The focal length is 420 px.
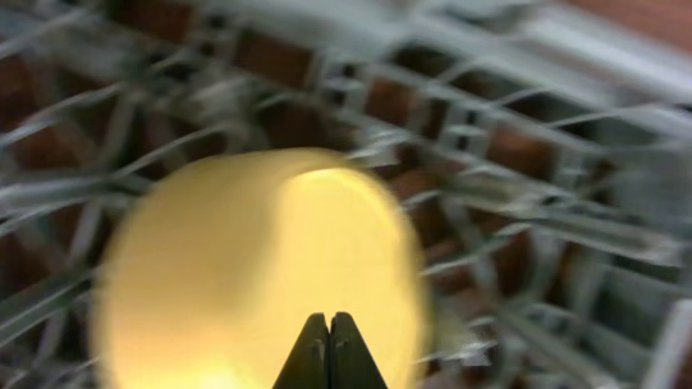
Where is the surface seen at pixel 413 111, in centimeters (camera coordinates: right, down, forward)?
(3.5, -4.2, 21.3)

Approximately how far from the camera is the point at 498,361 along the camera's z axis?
22.6 cm

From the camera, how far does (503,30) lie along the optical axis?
0.446 ft

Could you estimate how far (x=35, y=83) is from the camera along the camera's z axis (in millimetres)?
191

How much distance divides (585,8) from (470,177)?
0.123 m

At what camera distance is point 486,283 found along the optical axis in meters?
0.227

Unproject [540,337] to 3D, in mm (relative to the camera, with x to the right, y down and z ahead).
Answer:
(86, 63, 187)

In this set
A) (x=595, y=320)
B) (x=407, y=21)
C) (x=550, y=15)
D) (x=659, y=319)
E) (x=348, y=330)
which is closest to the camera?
(x=348, y=330)

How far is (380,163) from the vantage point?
212 mm

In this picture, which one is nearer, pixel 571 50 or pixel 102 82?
pixel 571 50

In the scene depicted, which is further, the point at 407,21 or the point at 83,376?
the point at 83,376

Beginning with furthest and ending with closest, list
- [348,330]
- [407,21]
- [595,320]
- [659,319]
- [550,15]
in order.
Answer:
1. [595,320]
2. [659,319]
3. [407,21]
4. [550,15]
5. [348,330]

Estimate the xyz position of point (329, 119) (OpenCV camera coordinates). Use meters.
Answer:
(-0.008, -0.037, 0.207)

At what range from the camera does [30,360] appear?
197 millimetres

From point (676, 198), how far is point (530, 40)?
123 mm

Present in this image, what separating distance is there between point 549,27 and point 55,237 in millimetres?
225

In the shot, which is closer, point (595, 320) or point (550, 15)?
point (550, 15)

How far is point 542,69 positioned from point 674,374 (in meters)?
0.227

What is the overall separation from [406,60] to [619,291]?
0.519 ft

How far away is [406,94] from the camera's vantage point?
213mm

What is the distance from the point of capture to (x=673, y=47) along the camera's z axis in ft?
0.807

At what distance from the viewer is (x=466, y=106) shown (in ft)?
0.691

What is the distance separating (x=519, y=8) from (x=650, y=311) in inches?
6.09
